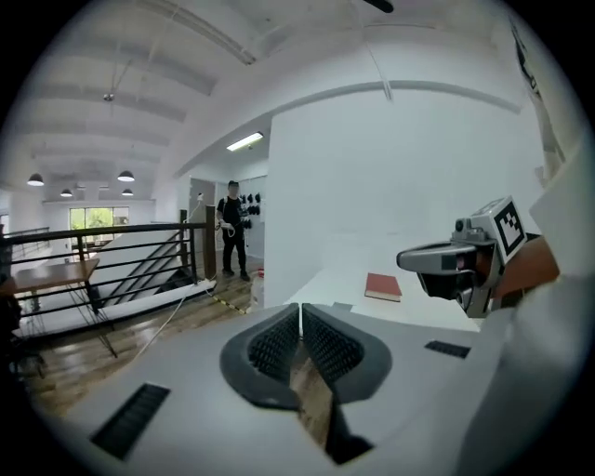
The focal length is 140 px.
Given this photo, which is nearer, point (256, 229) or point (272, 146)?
point (272, 146)

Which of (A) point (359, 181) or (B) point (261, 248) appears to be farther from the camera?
(B) point (261, 248)

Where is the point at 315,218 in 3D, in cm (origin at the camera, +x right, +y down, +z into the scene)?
(12.8, -12.7, 97.3)

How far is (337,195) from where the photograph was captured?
886 mm

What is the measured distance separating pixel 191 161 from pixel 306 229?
8.198 feet

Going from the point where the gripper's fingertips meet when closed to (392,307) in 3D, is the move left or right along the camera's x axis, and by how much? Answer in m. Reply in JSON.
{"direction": "right", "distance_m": 0.381}

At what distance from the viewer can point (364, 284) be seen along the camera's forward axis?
691 millimetres

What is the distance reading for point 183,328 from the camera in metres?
1.009

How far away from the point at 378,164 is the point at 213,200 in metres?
4.396

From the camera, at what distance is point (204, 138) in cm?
164.1

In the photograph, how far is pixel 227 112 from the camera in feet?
4.484

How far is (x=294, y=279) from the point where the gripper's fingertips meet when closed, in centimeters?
102.9

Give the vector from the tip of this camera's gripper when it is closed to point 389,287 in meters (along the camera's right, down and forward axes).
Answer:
(0.431, 0.194, 0.473)

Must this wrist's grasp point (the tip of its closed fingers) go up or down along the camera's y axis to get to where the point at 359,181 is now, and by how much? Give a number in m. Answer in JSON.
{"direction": "up", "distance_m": 0.396}

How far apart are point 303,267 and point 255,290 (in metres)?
0.709

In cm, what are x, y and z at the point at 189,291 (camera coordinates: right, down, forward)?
(-145.5, 74.7, 155.0)

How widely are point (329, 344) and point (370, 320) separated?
0.029 meters

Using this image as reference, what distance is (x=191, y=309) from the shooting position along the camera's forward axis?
4.376ft

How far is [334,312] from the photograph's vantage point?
92mm

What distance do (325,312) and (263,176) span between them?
3763 mm

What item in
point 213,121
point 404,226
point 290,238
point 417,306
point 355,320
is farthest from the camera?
point 213,121

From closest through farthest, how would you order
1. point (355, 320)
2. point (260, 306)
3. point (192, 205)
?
point (355, 320) → point (260, 306) → point (192, 205)

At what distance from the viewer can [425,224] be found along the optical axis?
642mm

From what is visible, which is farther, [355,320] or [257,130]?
[257,130]

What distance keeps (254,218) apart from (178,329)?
9.790 feet

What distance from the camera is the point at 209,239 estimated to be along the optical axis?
185.7cm

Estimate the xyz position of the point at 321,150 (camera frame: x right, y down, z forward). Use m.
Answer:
(0.171, -0.616, 0.907)
